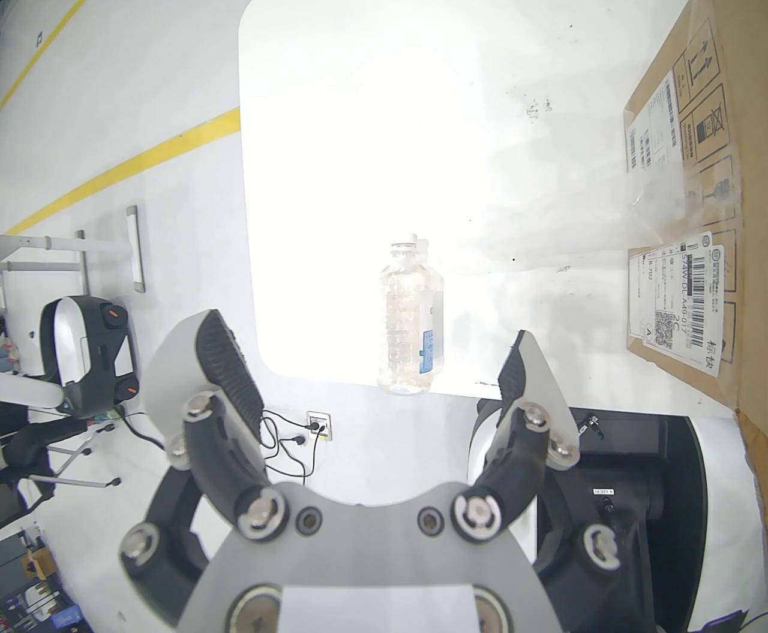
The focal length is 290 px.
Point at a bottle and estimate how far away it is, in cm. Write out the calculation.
Location: (409, 286)
Edge pixels: (409, 394), (411, 234)
Apparent size = sqrt((411 - 409)^2 + (394 - 234)^2) = 160 px
True size ≈ 17.9 cm
Depth = focal length * true size / apparent size = 290 * 17.9 / 160 = 32.4 cm
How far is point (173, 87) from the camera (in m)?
1.272
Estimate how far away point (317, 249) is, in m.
0.404
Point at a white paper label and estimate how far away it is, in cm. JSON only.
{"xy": [678, 304], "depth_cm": 17.3}
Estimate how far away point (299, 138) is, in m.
0.401
